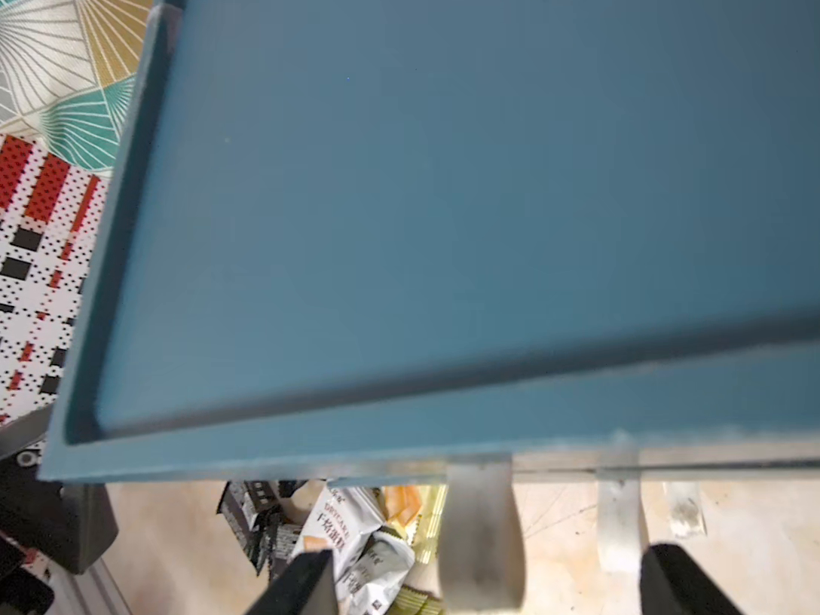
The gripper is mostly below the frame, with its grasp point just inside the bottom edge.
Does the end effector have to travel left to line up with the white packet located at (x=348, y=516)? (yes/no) yes
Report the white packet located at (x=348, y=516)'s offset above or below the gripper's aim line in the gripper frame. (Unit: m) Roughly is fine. down: 0.17 meters
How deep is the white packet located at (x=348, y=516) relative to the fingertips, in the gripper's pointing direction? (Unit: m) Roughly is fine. ~0.16 meters
